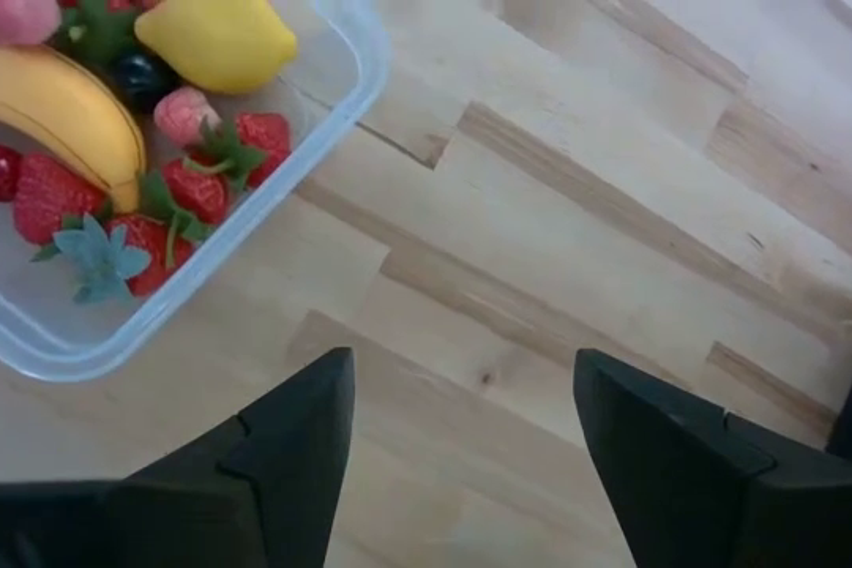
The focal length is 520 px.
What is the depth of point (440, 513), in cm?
25.6
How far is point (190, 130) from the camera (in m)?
0.209
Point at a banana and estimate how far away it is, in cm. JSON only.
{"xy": [19, 85], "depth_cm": 19.0}
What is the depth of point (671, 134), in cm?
28.3
